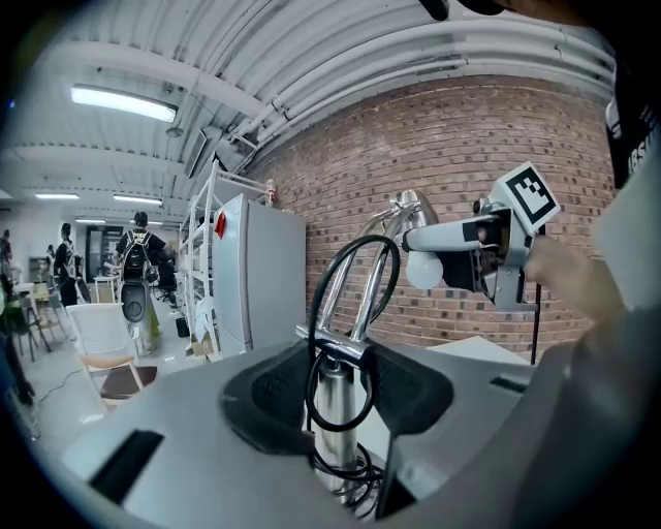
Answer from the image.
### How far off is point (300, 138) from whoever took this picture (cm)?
138.6 cm

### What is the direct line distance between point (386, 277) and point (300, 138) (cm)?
162.8 cm

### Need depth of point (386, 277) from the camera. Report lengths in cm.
94.0 cm

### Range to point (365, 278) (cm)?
102.5 cm

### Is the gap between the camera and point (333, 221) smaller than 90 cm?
No

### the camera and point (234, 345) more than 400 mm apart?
Yes

